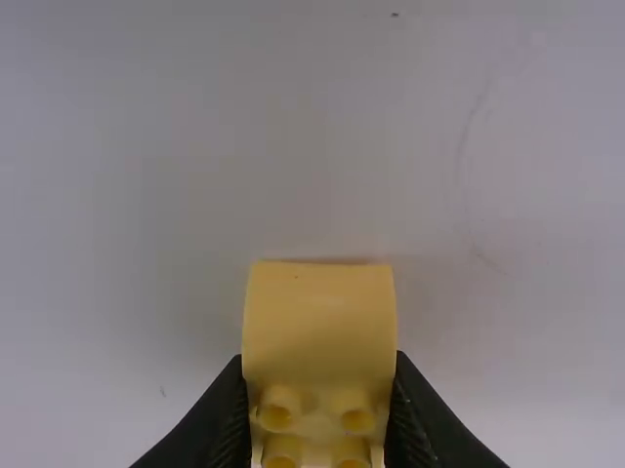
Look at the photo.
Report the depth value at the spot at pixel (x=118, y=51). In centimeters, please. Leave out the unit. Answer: 6.5
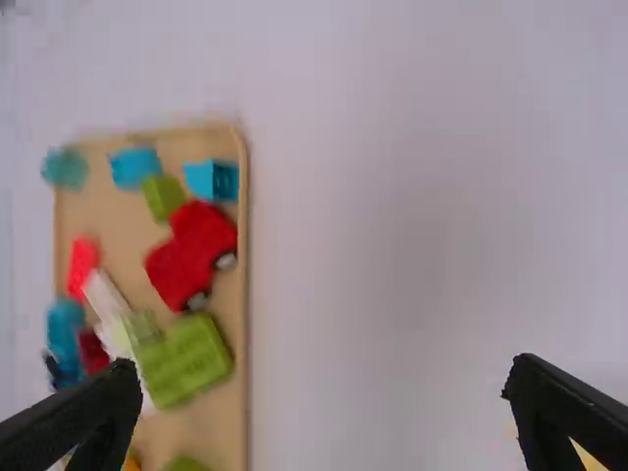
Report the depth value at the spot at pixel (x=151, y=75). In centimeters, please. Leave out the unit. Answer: 36.4
